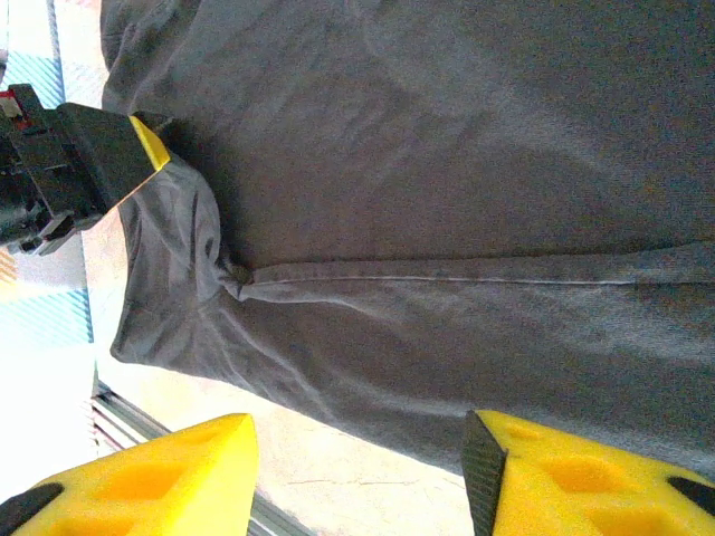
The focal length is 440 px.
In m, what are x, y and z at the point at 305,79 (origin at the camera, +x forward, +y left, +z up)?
(0.278, 0.030, 0.121)

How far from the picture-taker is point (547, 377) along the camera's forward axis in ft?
0.648

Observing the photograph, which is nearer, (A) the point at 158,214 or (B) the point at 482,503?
(B) the point at 482,503

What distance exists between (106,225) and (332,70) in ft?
1.405

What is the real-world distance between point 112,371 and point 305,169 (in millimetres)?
498

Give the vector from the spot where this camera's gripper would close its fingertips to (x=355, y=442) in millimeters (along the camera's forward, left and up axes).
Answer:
(199, -1, -80)

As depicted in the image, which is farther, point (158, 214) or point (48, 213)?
point (158, 214)

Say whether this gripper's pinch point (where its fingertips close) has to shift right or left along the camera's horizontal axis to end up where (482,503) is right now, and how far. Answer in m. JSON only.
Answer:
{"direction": "right", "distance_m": 0.023}

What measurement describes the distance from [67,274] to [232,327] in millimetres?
465

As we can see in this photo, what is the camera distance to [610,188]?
171 mm

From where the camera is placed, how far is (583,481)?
0.071 meters

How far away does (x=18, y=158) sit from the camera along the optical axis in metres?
0.208

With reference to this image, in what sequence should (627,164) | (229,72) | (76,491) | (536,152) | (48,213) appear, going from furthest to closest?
(229,72)
(48,213)
(536,152)
(627,164)
(76,491)

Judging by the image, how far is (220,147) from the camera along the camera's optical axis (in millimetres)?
355

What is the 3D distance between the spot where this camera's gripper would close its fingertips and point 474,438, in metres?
0.024

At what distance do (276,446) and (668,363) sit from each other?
11.20 inches

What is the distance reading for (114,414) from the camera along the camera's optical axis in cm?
62.9

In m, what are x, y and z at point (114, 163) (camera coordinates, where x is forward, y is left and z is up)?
(0.246, 0.134, 0.060)

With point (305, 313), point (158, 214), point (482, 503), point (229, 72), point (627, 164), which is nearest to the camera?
point (482, 503)

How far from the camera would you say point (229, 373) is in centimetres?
37.4

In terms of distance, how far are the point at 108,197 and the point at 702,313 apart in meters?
0.280

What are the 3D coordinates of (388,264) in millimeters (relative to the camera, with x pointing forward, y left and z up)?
(252, -21, 3)

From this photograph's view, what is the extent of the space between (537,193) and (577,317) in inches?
2.20

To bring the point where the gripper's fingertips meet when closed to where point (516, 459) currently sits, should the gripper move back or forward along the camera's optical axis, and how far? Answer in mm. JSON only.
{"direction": "back", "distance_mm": 25}

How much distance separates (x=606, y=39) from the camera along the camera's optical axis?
166 mm

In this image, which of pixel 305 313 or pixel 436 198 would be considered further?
pixel 305 313

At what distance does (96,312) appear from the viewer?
0.633 m
